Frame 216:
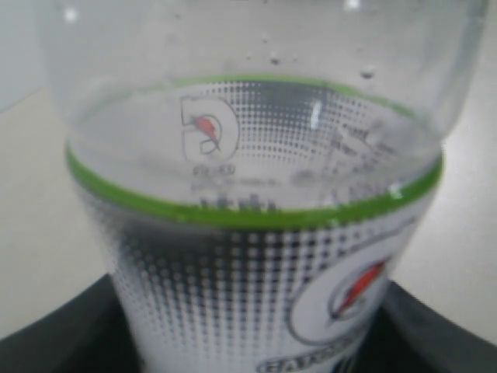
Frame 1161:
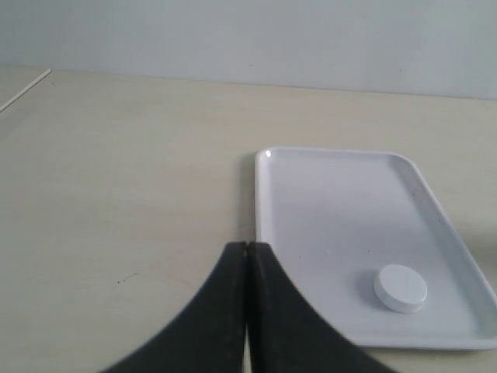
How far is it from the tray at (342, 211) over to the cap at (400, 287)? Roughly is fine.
Just about 11 cm.
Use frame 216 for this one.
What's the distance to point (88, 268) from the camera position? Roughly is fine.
About 23 cm.
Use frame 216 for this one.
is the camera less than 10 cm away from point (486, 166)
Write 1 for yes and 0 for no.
0
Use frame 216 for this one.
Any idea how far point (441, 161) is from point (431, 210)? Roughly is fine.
About 5 cm apart.
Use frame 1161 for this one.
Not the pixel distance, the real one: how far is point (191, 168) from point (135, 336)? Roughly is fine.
22 cm
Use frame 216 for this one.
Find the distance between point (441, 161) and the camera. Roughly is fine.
Its depth is about 26 cm.
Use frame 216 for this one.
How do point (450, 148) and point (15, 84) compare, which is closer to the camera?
The nearer one is point (450, 148).
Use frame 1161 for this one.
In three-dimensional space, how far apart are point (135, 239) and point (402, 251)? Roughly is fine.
Roughly 26 cm.
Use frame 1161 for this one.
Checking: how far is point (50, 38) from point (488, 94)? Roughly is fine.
Close to 77 cm.
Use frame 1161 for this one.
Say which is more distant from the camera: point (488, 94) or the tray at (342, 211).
Point (488, 94), by depth.
